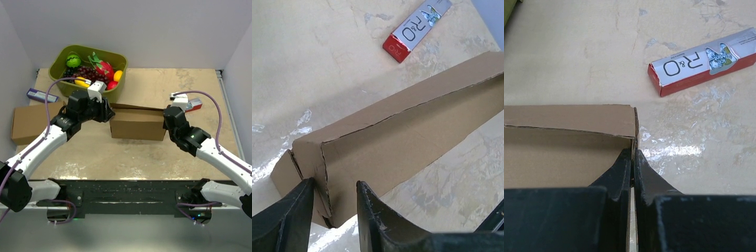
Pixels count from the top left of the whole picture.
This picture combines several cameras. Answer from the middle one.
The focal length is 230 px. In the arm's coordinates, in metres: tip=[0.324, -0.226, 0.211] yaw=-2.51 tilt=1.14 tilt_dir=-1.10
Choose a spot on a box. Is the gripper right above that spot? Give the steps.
Box: at (409, 139)
Spot straight below the gripper: (327, 187)
Offset right in the image ~ 0.069 m
Offset up in the image ~ 0.041 m
Image right, in the arm's axes = (cos(yaw), sin(yaw)) = (cos(-2.51), sin(-2.51)) = (-0.807, -0.590)
Image up, in the arm's axes = (-sin(yaw), cos(yaw)) = (0.590, -0.807)
Move = offset right * image right + offset up * image up = 0.069 * (-0.807, -0.590) + 0.041 * (0.590, -0.807) = (-0.031, -0.074) m
Target = tip + move = (0.324, -0.226) + (-0.031, -0.074) = (0.293, -0.300) m
Length of the move = sqrt((-0.031)**2 + (-0.074)**2) = 0.080 m
Lined up (within 0.02 m)? 0.080 >= 0.02, so no
